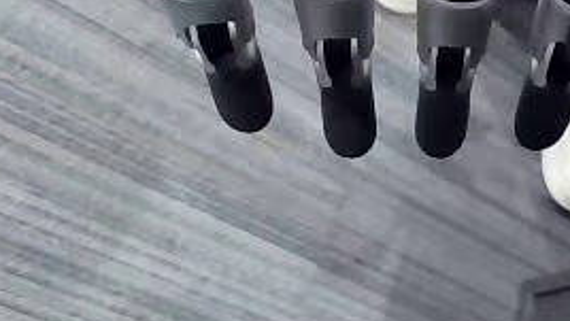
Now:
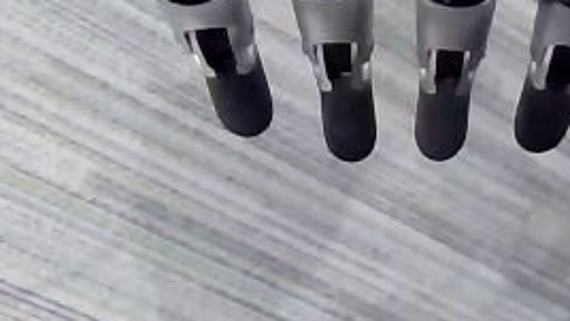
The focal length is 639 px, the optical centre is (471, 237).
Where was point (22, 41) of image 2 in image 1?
out of view
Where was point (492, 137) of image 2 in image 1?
[304, 121]
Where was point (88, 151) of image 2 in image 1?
out of view
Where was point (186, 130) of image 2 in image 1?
out of view
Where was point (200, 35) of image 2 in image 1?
on the gripper
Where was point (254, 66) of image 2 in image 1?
on the gripper
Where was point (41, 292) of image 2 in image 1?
out of view
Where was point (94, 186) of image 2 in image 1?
out of view
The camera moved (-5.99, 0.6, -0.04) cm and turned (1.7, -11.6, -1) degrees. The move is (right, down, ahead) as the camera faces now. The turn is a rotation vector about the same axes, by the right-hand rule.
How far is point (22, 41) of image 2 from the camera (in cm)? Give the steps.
In image 1: out of view, so can't triangulate
Depth ≈ 57.4 cm
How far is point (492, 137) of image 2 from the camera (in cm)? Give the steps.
In image 1: (304, 121)
Lens distortion: small
With the camera's turn undone = (304, 121) rotated by (-1.7, 11.6, 1) degrees = (439, 142)
Shift in x = 439 − 492 = -53 px
Pixels from centre = 439 − 471 = -32 px
Depth = (focal length × move right − pixels from centre × move ahead) ÷ shift = (639 × (-5.99) − (-32) × (-0.04)) ÷ (-53) = (-3827.61 − 1.28) ÷ (-53) = -3828.89 ÷ (-53) = 72.2 cm
